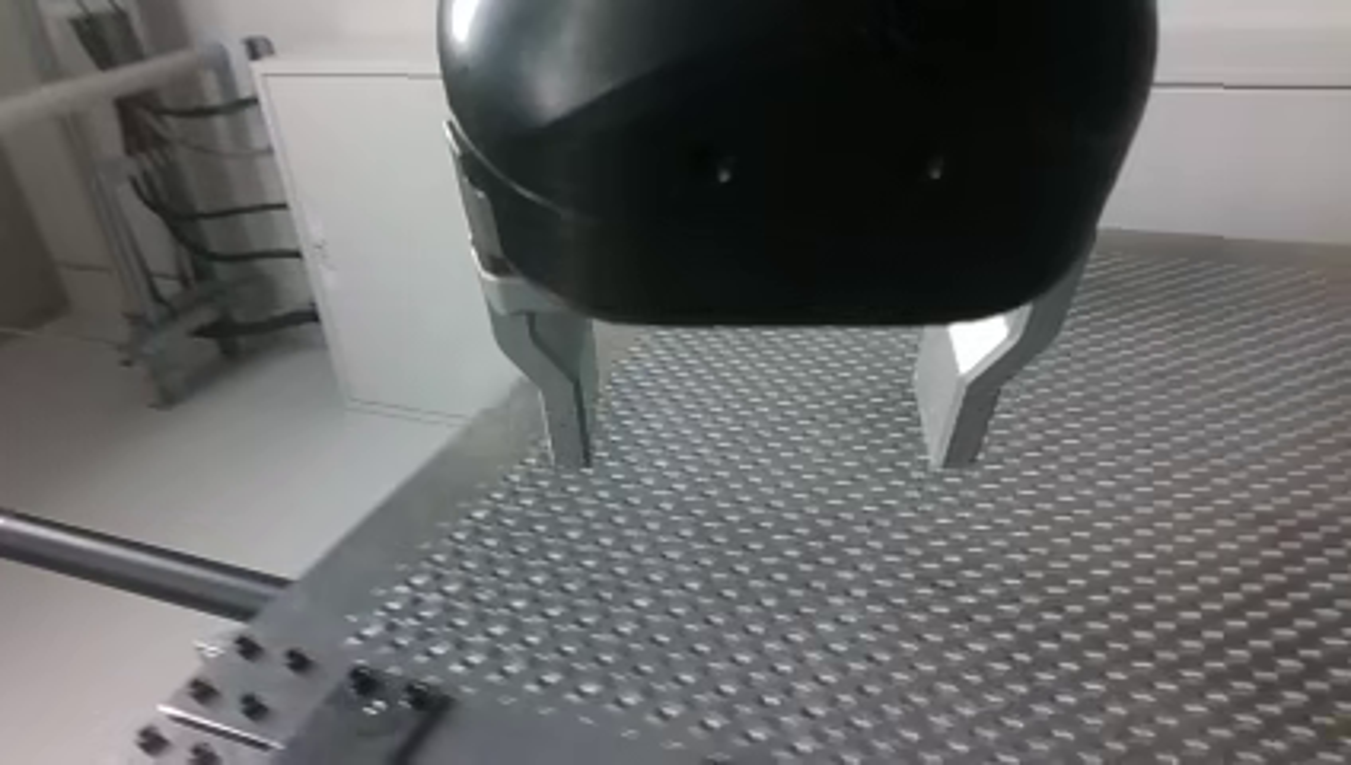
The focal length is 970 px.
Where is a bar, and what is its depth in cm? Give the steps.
Position in the image: (129, 565)
Endpoints: (134, 591), (147, 542)
Apparent size = √((147 - 134)² + (591 - 542)²) = 51 px
Physical size ≈ 2.9 cm
Distance = focal length × physical size / apparent size = 970 × 2.9 / 51 = 55.2 cm
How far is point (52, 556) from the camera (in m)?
0.591
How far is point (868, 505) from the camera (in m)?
0.545
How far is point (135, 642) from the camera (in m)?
1.579
